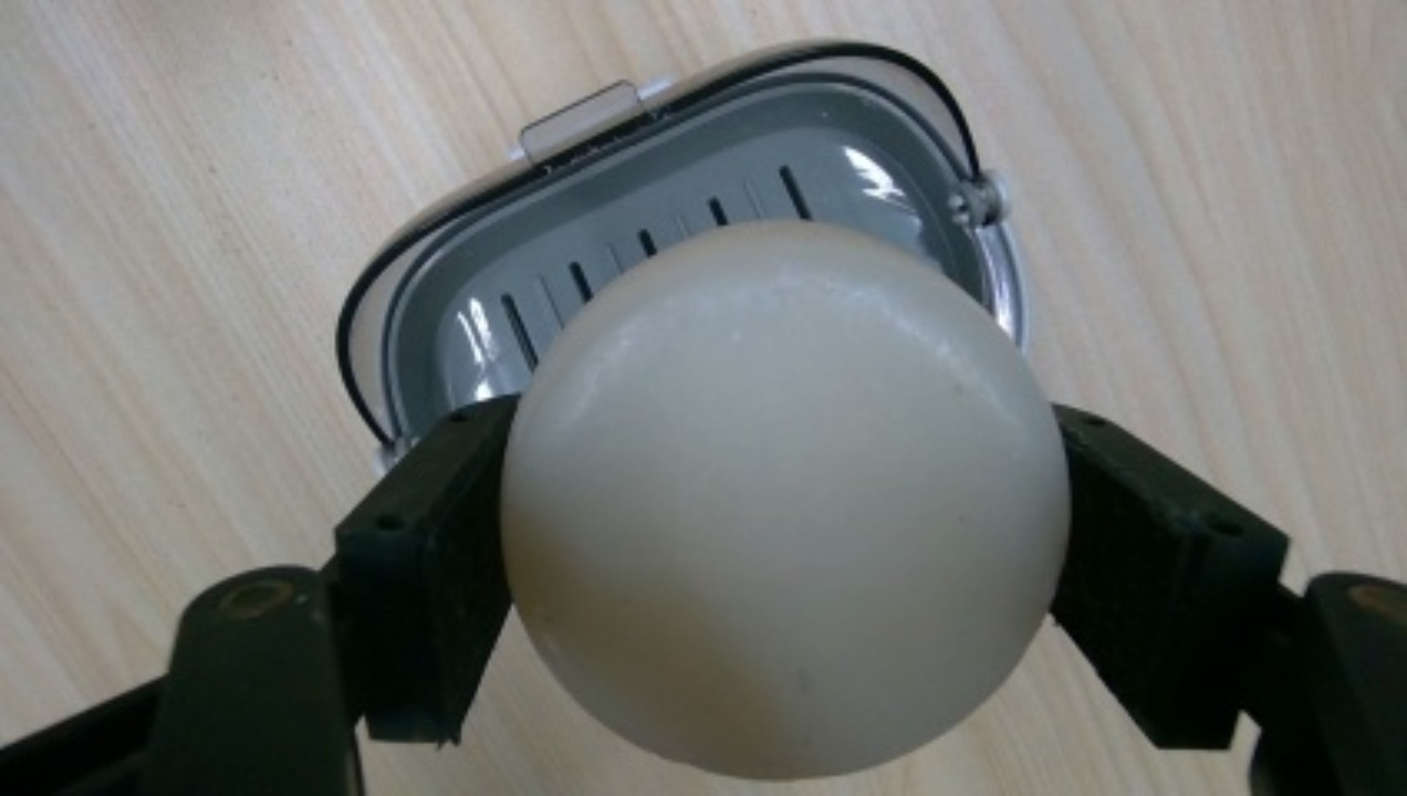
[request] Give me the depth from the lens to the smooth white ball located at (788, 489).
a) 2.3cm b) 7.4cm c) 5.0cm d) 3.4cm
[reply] b
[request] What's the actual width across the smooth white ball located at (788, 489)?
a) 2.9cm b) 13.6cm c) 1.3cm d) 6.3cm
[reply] d
